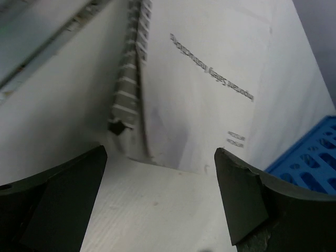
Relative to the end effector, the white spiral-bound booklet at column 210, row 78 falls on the right.
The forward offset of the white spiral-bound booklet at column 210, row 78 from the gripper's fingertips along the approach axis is 86 mm.
